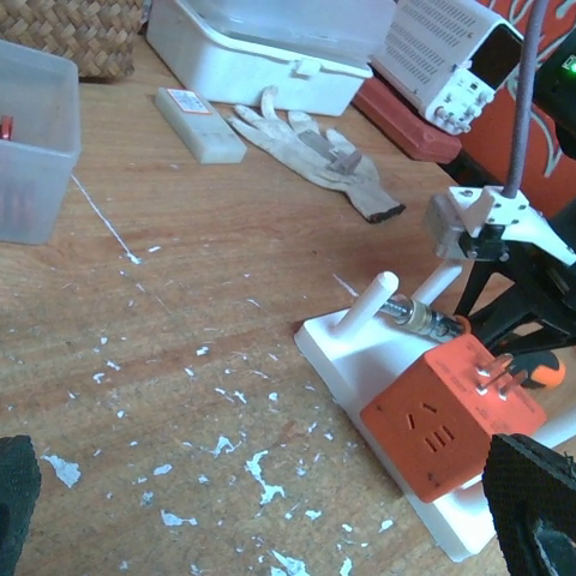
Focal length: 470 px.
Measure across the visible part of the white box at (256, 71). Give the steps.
Real size: about 26.7 cm
Endpoints: (148, 34), (349, 103)
Size in pixels = sqrt((349 - 148)^2 + (103 - 34)^2) = 213 px
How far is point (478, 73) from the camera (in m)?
0.623
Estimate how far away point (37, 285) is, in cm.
25.9
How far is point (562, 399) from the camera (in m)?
0.406
